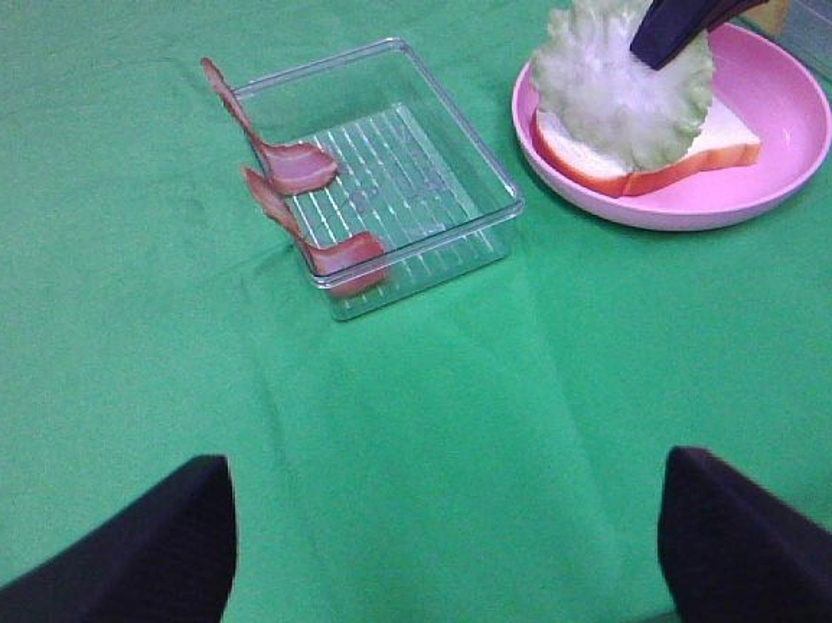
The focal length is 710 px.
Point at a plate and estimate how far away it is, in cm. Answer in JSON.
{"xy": [772, 93], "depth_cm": 51.4}
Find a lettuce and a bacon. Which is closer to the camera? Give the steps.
Lettuce: pixel (640, 114), depth ≈ 44.4 cm
Bacon: pixel (297, 166), depth ≈ 50.0 cm
Depths: 44.4 < 50.0
Closer to the camera: lettuce
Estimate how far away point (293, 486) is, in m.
0.369
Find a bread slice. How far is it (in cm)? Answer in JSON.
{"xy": [724, 144], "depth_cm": 47.1}
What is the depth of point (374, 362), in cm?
41.0
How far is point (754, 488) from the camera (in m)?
0.100
